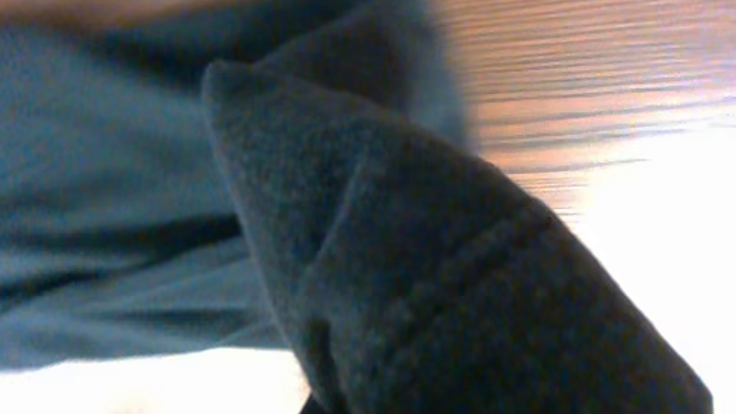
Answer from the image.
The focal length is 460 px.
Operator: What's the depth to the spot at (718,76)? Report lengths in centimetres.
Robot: 14.7 cm.
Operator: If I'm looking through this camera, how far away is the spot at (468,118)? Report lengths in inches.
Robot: Around 6.9 in.
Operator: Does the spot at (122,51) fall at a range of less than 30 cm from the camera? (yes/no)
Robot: Yes
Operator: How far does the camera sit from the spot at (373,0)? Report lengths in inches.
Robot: Approximately 6.6 in.
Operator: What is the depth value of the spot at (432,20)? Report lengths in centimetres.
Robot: Maybe 16.4 cm.
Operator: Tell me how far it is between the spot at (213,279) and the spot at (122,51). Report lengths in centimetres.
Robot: roughly 11.7 cm
